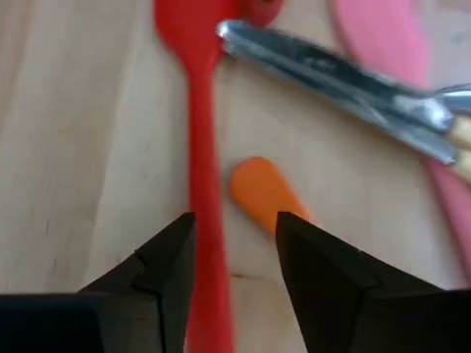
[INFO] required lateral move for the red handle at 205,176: left
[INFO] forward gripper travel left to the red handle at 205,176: 2.1 cm
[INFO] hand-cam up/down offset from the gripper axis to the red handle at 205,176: up 1.1 cm
